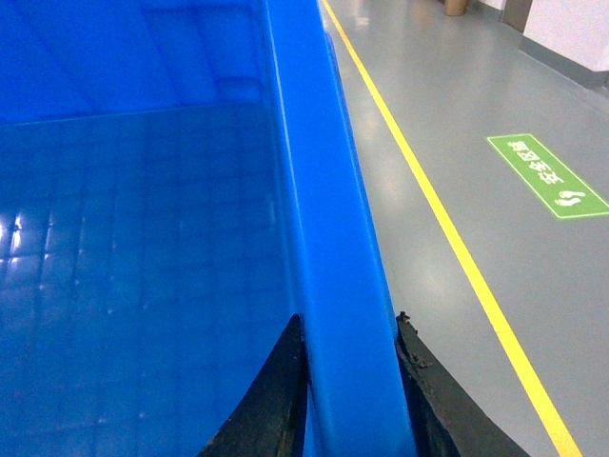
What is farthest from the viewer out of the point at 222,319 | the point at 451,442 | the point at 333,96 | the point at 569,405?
the point at 569,405

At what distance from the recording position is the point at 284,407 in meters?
0.066

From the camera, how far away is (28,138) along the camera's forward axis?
27.4 cm

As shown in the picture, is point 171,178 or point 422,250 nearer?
point 171,178

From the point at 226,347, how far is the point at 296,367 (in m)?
0.158

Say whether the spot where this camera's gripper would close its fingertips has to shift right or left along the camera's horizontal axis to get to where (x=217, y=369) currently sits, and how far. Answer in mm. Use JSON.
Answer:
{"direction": "left", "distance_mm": 60}

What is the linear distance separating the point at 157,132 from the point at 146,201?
5.4cm

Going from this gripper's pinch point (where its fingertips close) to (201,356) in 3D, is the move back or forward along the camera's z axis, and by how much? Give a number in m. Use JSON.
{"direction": "forward", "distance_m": 0.114}

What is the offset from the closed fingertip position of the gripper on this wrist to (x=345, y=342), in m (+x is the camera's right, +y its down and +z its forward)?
(-0.002, -0.002, -0.028)

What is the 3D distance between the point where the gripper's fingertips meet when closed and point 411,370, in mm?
31

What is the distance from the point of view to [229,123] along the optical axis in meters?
0.275

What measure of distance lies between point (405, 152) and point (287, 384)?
213.8 centimetres

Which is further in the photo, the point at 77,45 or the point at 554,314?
the point at 554,314

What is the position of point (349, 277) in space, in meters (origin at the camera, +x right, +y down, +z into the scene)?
(0.008, 0.009, 0.077)

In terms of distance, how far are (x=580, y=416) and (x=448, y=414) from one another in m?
1.328

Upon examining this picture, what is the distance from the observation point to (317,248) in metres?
0.078

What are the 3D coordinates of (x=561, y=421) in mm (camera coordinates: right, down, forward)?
(694, 515, 1052)

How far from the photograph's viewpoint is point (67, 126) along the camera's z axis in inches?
10.88

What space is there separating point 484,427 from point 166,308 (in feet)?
0.657

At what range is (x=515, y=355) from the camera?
1.198 m

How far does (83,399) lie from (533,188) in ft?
6.592

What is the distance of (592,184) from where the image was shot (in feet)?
5.978

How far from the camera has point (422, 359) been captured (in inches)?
2.86

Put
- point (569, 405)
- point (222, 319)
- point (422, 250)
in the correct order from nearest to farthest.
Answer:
point (222, 319) → point (569, 405) → point (422, 250)

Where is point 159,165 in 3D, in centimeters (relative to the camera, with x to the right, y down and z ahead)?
(-10.4, -4.8, 26.4)

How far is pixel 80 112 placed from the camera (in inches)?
10.89

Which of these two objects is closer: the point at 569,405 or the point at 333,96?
the point at 333,96
